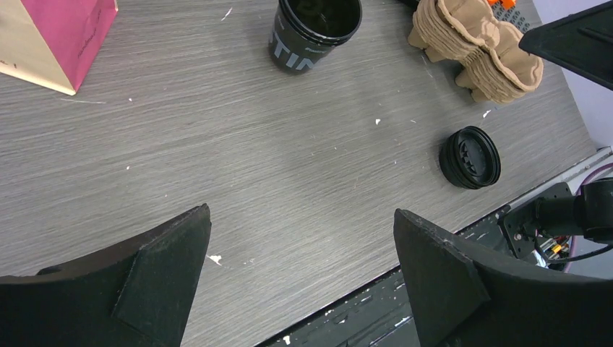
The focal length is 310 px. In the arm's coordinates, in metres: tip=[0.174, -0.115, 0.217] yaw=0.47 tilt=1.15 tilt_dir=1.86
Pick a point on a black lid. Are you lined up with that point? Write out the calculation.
Black lid: pixel (469, 158)
Going straight down, the gripper lands at: (230, 234)
Gap right in the image ≈ 0.342 m
Gap up in the image ≈ 0.117 m
Image right, in the arm's axes = (cos(yaw), sin(yaw)) = (cos(0.47), sin(0.47)) = (0.892, 0.453)
Image up, in the arm's axes = (-sin(yaw), cos(yaw)) = (-0.453, 0.892)
Move = gap right * image right + gap up * image up = 0.342 * (0.892, 0.453) + 0.117 * (-0.453, 0.892) = (0.252, 0.259) m
New position = tip + move = (0.174, -0.115) + (0.252, 0.259) = (0.426, 0.144) m
Length of the move = sqrt(0.252^2 + 0.259^2) = 0.361 m
Lined up (within 0.02 m)? 0.361 >= 0.02, so no
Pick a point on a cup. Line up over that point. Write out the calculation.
Cup: pixel (301, 41)
Going straight down, the gripper lands at: (230, 234)
Gap right in the image ≈ 0.046 m
Gap up in the image ≈ 0.190 m
Image right, in the arm's axes = (cos(yaw), sin(yaw)) = (cos(0.47), sin(0.47)) = (0.892, 0.453)
Image up, in the arm's axes = (-sin(yaw), cos(yaw)) = (-0.453, 0.892)
Move = gap right * image right + gap up * image up = 0.046 * (0.892, 0.453) + 0.190 * (-0.453, 0.892) = (-0.045, 0.190) m
New position = tip + move = (0.174, -0.115) + (-0.045, 0.190) = (0.129, 0.075) m
Length of the move = sqrt((-0.045)^2 + 0.190^2) = 0.195 m
Already lined up (within 0.02 m)? 0.195 >= 0.02, so no
